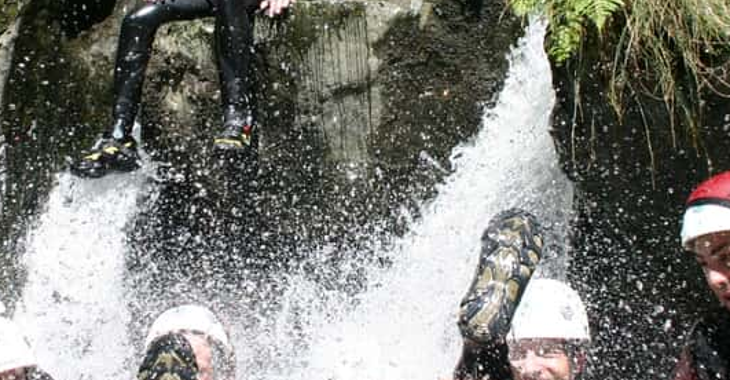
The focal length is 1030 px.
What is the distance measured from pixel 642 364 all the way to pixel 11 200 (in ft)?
11.8

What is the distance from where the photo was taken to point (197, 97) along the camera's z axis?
6.43 metres

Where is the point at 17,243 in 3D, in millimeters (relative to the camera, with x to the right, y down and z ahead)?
(-2090, 323, 6033)

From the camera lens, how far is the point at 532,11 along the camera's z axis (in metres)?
5.34

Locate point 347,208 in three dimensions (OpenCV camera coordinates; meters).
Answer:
(-0.12, 0.11, 6.36)

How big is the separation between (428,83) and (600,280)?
160 cm

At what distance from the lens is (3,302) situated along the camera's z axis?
588 centimetres

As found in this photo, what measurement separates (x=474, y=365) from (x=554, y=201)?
2234 mm

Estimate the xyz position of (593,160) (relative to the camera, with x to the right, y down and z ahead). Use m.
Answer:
(1.09, -0.15, 5.19)

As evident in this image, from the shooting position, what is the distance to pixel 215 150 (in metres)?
5.83

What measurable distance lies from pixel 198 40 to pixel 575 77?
95.4 inches

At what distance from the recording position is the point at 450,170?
6080 millimetres

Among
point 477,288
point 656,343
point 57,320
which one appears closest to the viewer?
point 477,288

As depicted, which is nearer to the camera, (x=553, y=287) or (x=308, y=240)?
(x=553, y=287)

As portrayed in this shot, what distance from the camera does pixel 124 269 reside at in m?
6.10

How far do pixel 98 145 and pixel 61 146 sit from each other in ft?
2.82

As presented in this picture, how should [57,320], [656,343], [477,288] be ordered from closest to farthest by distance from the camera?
[477,288]
[656,343]
[57,320]

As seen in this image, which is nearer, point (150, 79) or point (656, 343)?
point (656, 343)

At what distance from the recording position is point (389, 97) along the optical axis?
621 centimetres

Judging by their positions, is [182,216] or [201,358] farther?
[182,216]

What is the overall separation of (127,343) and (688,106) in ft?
10.7

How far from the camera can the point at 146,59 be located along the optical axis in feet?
19.6

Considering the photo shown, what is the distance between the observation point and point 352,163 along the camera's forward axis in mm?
6353
